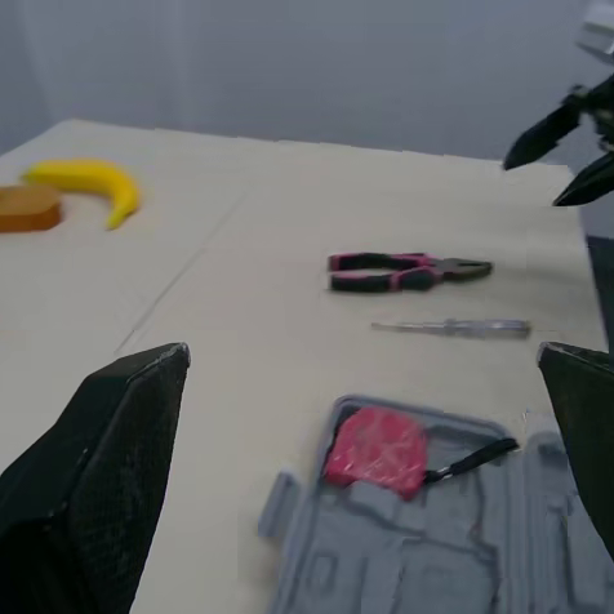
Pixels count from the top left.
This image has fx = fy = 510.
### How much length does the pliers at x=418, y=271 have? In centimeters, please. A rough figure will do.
~15 cm

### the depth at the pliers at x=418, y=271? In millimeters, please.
~472 mm

